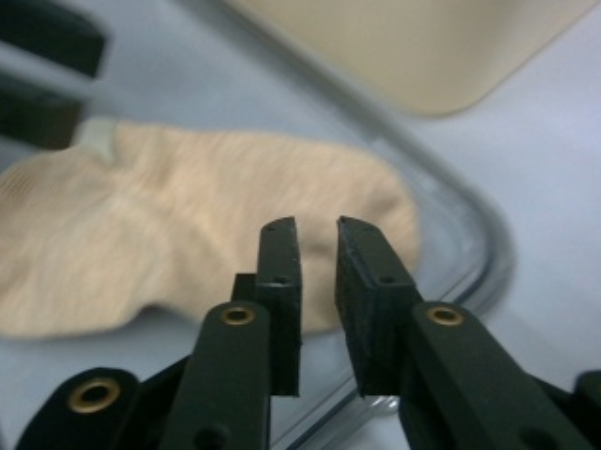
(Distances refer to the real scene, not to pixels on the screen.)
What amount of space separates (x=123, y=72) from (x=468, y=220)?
6.88 inches

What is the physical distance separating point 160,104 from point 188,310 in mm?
116

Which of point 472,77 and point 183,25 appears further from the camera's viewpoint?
point 183,25

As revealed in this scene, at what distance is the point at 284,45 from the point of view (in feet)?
0.643

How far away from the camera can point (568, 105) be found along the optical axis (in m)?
0.170

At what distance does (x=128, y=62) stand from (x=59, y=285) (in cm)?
13.5

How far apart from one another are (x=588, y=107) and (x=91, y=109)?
0.216 meters

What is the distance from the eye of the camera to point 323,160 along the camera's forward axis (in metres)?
0.136

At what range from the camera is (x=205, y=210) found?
5.29 inches

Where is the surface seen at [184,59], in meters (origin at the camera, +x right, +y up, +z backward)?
(-0.058, 0.083, -0.201)

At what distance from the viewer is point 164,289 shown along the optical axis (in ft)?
0.350

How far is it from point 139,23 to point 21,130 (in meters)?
0.125

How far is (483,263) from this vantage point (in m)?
0.136

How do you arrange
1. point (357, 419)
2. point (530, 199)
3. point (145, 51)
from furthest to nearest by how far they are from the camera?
point (145, 51) → point (530, 199) → point (357, 419)

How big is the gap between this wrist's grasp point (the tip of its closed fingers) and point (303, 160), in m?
0.038

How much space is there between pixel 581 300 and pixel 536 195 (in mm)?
40

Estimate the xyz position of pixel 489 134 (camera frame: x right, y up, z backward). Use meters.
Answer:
(0.075, 0.036, -0.165)

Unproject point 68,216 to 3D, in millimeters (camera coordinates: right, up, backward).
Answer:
(-79, 3, -136)

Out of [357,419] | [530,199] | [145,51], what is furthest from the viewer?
[145,51]

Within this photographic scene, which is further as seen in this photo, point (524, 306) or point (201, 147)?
point (201, 147)

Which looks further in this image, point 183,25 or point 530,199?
point 183,25

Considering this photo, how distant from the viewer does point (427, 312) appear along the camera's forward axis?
0.227 ft

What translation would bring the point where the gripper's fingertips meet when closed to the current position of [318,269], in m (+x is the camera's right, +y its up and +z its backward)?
(0.001, -0.006, -0.002)

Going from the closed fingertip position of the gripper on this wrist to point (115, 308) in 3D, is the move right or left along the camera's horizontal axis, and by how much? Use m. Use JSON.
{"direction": "left", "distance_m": 0.054}

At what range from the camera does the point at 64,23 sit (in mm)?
141

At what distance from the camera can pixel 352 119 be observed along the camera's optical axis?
0.564 ft

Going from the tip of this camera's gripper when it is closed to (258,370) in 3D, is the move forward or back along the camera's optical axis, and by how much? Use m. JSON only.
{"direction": "back", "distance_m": 0.057}
